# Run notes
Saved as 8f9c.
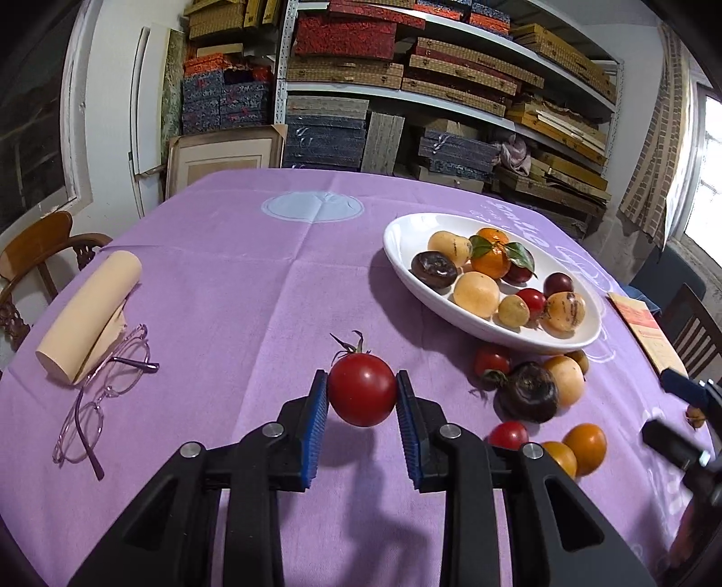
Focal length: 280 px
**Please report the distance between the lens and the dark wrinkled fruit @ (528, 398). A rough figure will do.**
0.15 m

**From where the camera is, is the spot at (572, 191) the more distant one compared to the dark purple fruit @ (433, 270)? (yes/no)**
yes

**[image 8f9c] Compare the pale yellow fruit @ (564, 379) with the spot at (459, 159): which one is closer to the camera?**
the pale yellow fruit @ (564, 379)

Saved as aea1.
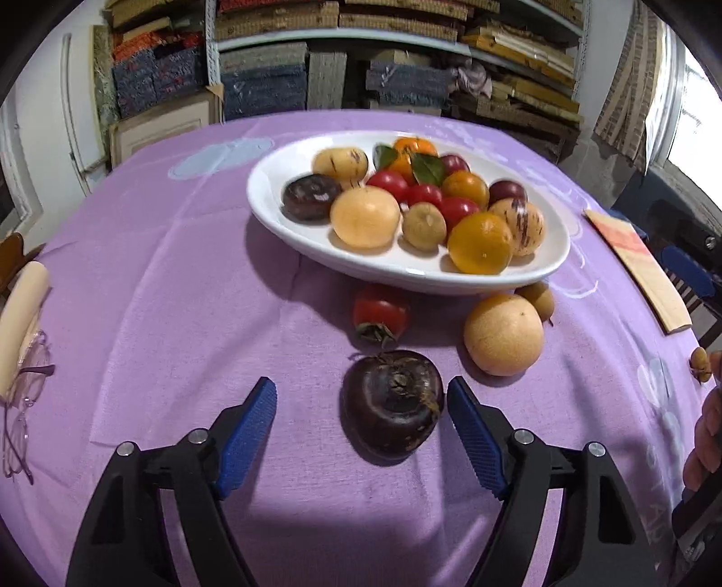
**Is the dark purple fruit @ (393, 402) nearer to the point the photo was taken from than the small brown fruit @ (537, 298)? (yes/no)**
yes

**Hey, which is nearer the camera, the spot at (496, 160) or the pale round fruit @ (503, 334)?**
the pale round fruit @ (503, 334)

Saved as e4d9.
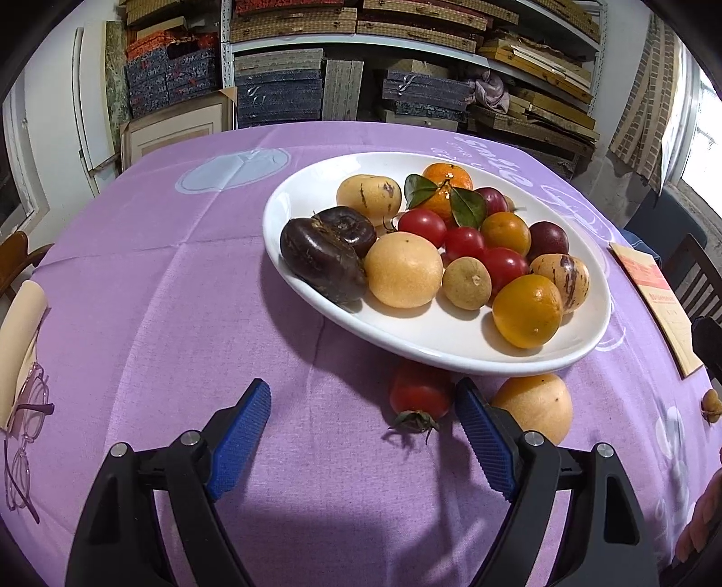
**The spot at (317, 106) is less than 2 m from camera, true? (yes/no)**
yes

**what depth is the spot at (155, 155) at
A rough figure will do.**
0.41 m

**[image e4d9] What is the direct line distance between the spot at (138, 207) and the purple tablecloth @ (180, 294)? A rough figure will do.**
0.22 m

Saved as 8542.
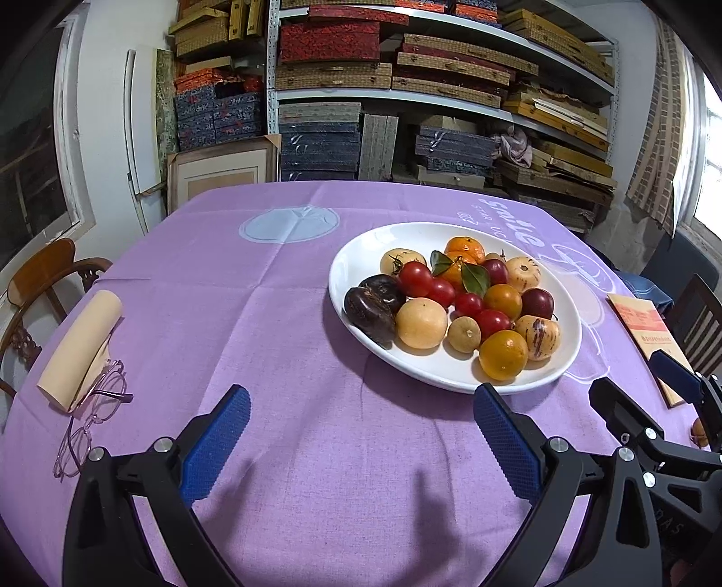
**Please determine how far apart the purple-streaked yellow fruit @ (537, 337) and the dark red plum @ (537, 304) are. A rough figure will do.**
0.06 m

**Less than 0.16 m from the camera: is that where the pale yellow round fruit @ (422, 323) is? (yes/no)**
no

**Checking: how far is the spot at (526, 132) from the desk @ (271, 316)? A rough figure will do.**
1.66 m

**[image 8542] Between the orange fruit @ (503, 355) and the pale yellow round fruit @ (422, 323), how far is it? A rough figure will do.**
0.07 m

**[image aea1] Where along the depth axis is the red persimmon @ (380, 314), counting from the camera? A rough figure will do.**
0.13 m

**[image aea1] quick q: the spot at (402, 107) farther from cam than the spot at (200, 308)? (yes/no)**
yes

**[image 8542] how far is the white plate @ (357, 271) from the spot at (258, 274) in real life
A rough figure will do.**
0.12 m

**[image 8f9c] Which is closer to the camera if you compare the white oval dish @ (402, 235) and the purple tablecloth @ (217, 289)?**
the purple tablecloth

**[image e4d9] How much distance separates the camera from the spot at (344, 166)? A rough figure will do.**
0.23 m

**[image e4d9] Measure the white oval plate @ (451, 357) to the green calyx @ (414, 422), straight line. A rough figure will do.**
0.03 m

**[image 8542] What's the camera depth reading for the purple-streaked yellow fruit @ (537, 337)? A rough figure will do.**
0.19 m

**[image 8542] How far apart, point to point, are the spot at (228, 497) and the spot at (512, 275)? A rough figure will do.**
0.33 m

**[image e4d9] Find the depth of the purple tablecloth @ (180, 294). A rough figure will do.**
0.16 m

